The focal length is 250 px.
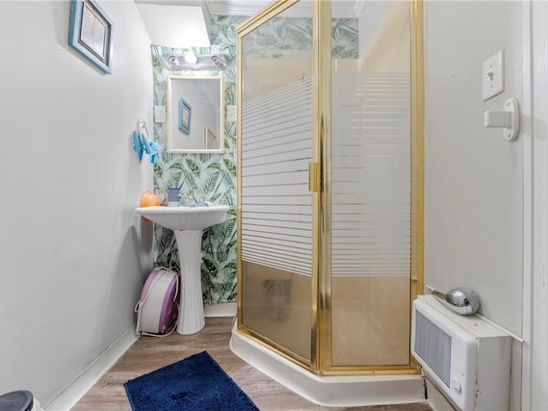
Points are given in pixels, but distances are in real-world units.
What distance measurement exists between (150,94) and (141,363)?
181 cm

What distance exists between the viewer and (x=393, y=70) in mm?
1115

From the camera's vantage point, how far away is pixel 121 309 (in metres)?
1.50

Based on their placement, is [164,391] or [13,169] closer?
[13,169]

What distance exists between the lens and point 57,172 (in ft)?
3.42

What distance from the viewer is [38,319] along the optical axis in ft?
3.11

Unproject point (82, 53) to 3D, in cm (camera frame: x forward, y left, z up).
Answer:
(116, 87, 69)

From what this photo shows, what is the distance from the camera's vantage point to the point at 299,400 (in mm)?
1053

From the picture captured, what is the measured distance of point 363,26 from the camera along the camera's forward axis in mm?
1232

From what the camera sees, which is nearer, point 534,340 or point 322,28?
point 534,340

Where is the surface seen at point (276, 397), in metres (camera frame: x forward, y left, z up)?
(1.08, -0.02, -0.84)

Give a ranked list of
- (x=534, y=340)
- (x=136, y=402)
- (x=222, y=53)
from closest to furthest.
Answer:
(x=534, y=340)
(x=136, y=402)
(x=222, y=53)

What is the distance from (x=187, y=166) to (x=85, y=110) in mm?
799

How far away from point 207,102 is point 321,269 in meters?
1.57

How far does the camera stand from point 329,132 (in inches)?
43.6

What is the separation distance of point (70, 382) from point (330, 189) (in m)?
1.39

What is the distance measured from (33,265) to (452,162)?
1.58 meters

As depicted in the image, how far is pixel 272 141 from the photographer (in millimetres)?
1329

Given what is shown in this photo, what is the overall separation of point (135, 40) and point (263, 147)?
47.0 inches

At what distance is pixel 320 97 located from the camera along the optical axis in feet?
3.63

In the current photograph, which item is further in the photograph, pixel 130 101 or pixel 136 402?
pixel 130 101

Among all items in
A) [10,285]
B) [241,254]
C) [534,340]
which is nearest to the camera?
[534,340]

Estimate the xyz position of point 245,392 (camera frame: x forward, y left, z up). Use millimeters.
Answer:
(1108, 125, -837)
